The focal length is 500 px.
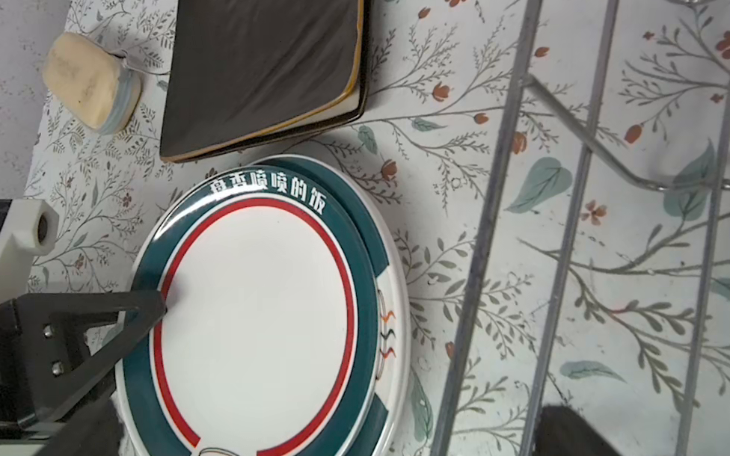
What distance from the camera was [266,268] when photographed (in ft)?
1.06

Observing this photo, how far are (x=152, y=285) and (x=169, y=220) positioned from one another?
45mm

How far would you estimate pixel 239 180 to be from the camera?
0.33 metres

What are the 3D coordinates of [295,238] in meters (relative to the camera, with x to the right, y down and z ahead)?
(-0.044, 0.004, 0.311)

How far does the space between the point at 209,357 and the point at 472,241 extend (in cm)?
18.3

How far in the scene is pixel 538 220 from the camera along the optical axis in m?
0.25

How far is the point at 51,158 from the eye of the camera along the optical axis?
1.972 feet

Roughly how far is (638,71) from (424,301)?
0.488ft

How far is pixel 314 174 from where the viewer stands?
298 millimetres

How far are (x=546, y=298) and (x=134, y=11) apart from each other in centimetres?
53.7

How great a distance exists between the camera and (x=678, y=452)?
212mm

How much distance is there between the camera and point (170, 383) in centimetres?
33.6

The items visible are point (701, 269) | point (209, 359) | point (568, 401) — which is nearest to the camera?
point (701, 269)

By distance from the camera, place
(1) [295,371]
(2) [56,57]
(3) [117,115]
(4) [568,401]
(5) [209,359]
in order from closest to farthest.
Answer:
(4) [568,401] → (1) [295,371] → (5) [209,359] → (3) [117,115] → (2) [56,57]

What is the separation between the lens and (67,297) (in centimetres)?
29.7

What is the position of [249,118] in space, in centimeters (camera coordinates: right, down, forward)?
(-8.3, -7.4, 34.5)

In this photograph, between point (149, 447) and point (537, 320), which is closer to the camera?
point (537, 320)

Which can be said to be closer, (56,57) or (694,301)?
(694,301)

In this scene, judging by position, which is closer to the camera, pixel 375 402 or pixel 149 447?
pixel 375 402

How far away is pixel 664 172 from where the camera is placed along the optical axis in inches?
8.85

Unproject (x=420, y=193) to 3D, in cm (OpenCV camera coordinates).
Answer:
(3.1, -2.0, 29.1)

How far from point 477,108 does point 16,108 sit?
0.72 metres

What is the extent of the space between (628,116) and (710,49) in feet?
0.13
